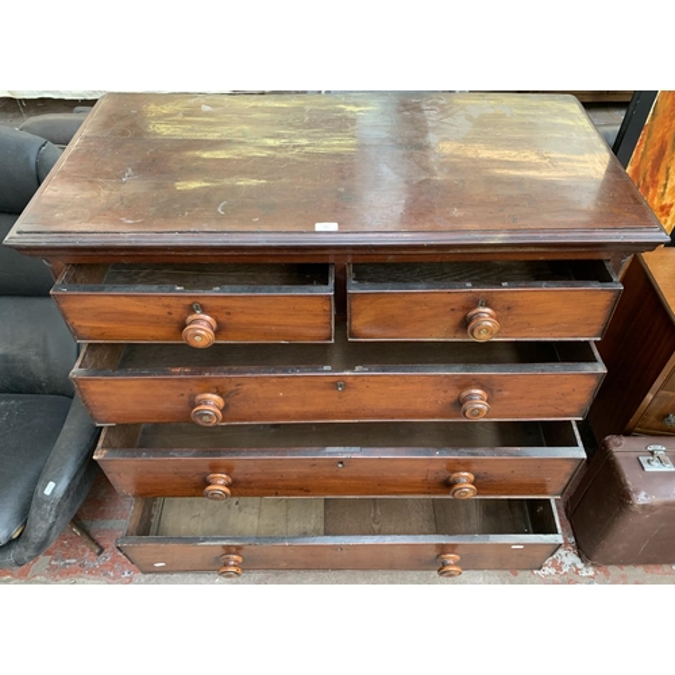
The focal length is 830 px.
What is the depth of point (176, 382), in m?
1.600
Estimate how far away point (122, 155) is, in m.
1.596
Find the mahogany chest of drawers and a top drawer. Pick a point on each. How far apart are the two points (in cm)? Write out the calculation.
Mahogany chest of drawers: pixel (340, 320), depth: about 174.3 cm
Top drawer: pixel (197, 304), depth: about 149.0 cm
Offset in the image plane: about 25.8 cm
Depth offset = 174.3 - 149.0 = 25.3 cm
Total distance = sqrt(offset in the image plane^2 + depth offset^2) = sqrt(25.8^2 + 25.3^2) = 36.1 cm
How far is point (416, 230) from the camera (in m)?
1.451
